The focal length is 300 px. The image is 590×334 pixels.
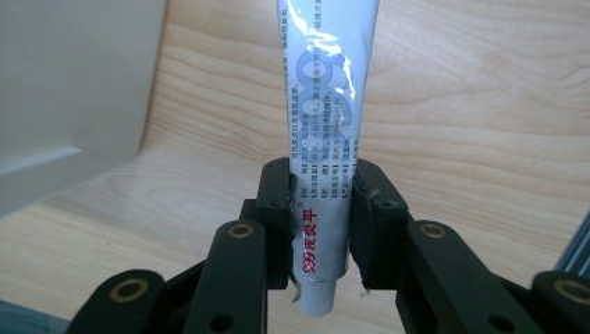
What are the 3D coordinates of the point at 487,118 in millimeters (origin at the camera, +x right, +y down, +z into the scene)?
(115, -28, 179)

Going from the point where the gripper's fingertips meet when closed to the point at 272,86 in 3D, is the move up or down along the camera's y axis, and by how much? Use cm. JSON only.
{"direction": "up", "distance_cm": 5.5}

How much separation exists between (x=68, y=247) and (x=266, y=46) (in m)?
0.200

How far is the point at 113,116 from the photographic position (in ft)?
0.504

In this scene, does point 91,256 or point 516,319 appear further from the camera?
point 91,256

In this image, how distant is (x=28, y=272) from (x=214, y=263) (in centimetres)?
25.5

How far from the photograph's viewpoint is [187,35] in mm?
178

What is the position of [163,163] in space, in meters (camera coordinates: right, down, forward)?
(-0.086, -0.002, 0.199)

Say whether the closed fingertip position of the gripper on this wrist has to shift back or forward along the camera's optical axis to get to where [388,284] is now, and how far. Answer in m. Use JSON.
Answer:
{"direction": "back", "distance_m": 0.031}

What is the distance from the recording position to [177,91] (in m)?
0.186

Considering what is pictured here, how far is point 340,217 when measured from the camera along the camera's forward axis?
0.095 meters

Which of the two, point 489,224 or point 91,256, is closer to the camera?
point 489,224

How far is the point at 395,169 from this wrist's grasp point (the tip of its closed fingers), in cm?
9.5

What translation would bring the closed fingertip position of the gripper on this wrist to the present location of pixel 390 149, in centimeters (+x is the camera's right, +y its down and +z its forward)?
(5.0, -1.7, 7.5)

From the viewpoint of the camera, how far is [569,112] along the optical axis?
0.574 ft

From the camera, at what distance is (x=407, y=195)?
0.193 meters

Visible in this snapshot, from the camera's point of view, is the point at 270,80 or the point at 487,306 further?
the point at 270,80

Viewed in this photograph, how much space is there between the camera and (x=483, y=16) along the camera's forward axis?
0.166 m

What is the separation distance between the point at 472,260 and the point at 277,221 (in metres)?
0.044

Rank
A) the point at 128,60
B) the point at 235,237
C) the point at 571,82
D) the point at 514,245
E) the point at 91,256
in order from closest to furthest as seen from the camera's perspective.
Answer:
1. the point at 235,237
2. the point at 128,60
3. the point at 571,82
4. the point at 514,245
5. the point at 91,256

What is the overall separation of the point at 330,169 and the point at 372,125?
4.17 inches

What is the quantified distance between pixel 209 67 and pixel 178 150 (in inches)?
2.23

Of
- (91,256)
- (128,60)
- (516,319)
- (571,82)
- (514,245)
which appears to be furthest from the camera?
(91,256)

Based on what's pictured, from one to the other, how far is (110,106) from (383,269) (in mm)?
145

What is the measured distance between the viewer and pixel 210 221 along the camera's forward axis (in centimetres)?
20.7

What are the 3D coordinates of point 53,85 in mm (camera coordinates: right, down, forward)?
(-88, -30, 110)

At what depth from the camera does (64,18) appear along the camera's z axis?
0.106 meters
